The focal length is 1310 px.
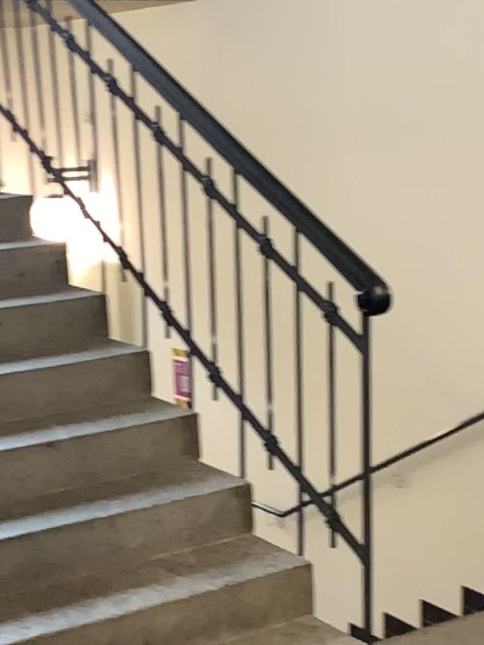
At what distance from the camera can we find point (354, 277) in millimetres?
3136

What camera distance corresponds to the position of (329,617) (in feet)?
11.6

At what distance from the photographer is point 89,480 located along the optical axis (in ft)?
12.1

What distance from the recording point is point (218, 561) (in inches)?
139

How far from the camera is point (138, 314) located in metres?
4.33
